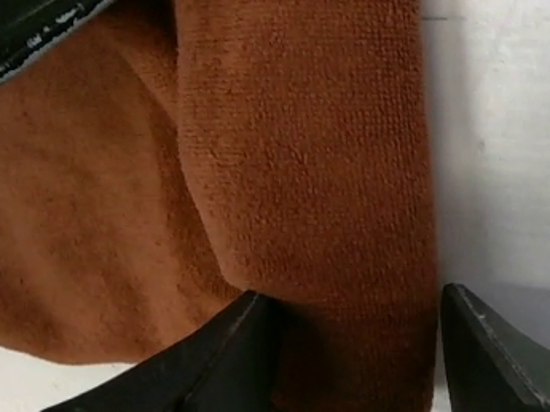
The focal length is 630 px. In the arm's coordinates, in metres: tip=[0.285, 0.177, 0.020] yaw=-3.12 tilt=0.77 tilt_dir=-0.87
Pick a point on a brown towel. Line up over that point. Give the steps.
Brown towel: pixel (219, 141)
Spot straight below the gripper: (359, 299)
Error right in the image ≈ -0.025 m
Error up in the image ≈ 0.039 m
Image right, in the arm's axes = (cos(yaw), sin(yaw)) = (cos(-3.12), sin(-3.12)) = (-1.000, -0.022)
Image up, in the arm's axes = (-sin(yaw), cos(yaw)) = (0.022, -1.000)
Move = error right × image right + error up × image up = -0.025 × (-1.000, -0.022) + 0.039 × (0.022, -1.000) = (0.026, -0.038) m
Target = tip + move = (0.285, 0.177) + (0.026, -0.038) = (0.311, 0.139) m
Distance to move = √(0.026² + (-0.038)²) = 0.046 m
Lined up before the move (within 0.02 m)? 0.046 ≥ 0.02, so no
